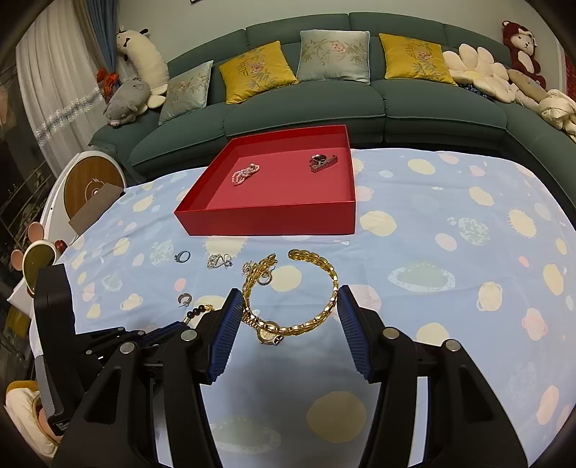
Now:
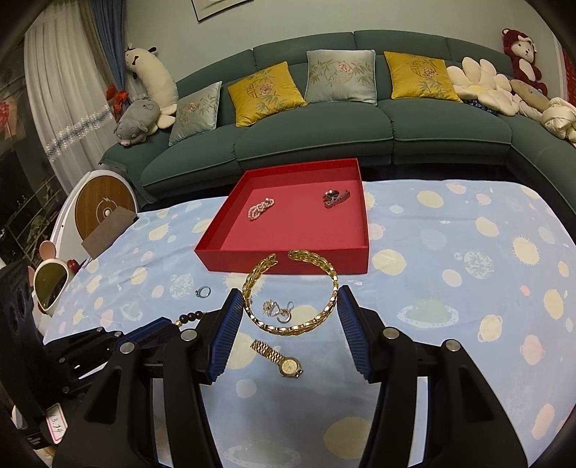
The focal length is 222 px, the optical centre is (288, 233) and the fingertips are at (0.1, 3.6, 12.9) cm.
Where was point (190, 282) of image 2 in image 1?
[170, 248]
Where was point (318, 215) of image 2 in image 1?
[303, 178]
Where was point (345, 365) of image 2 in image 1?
[330, 332]
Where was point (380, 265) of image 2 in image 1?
[368, 226]
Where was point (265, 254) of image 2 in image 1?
[247, 213]
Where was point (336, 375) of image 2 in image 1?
[319, 342]
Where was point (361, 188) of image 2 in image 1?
[350, 153]
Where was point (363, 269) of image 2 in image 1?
[350, 228]
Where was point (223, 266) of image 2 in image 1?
[204, 230]
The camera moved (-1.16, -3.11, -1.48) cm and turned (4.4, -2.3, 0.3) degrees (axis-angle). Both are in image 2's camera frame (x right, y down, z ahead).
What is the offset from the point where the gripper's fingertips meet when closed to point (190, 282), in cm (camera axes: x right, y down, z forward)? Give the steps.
In image 1: (170, 248)
Lens distortion: too large to triangulate
Depth by eye ≈ 32.6 cm
Right of the camera ≈ -15.7 cm
Down from the camera ≈ 7.9 cm
Offset = (right, down, depth) - fingertips = (-15.7, 7.9, 32.6) - (0.1, 3.6, 12.9) = (-15.8, 4.3, 19.7) cm
Is that point where the fingertips would close? no
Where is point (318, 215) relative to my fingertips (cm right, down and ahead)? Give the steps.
In image 1: (303, 178)
Lens distortion: too large to triangulate
Depth by eye ≈ 37.4 cm
Right of the camera = (x - centre x) × depth / focal length = (318 - 288) × 37.4 / 222 = 5.1 cm
Down from the camera = (y - centre y) × depth / focal length = (215 - 233) × 37.4 / 222 = -3.0 cm
Offset = (right, down, depth) - fingertips = (5.1, -3.0, 37.4) - (0.1, 3.6, 12.9) = (5.0, -6.6, 24.5) cm
Is that point where the fingertips would close? no
